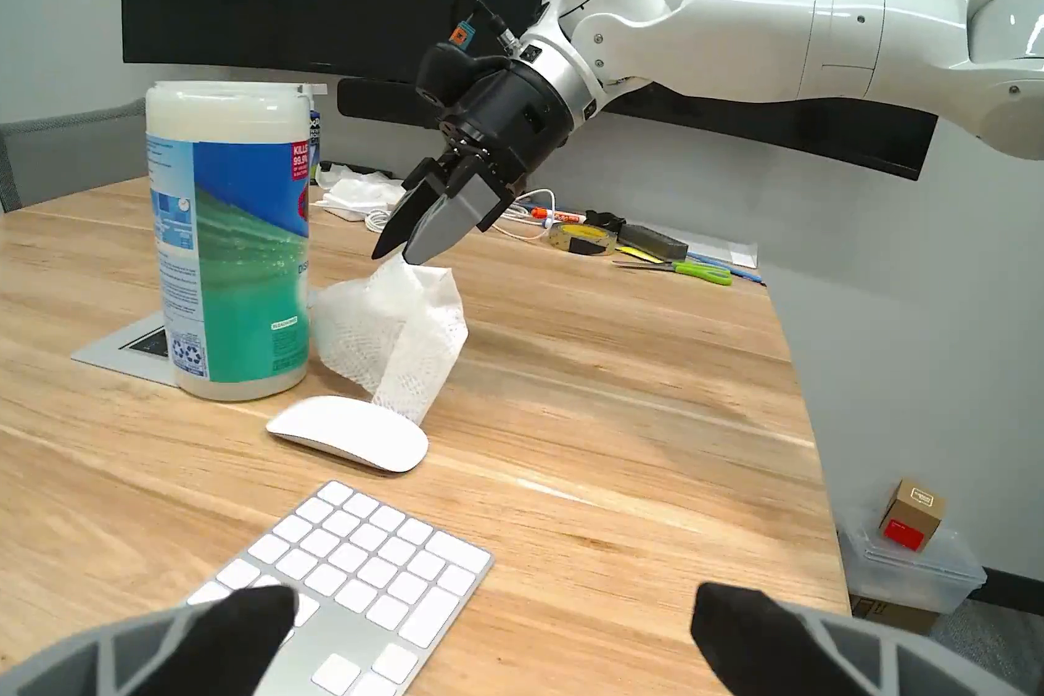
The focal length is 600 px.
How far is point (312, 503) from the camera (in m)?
0.345
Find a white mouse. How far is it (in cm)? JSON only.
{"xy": [348, 427], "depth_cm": 40.5}
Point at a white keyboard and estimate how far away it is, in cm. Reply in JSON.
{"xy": [382, 580], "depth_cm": 30.5}
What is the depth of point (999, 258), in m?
1.086
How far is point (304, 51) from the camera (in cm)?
110.8
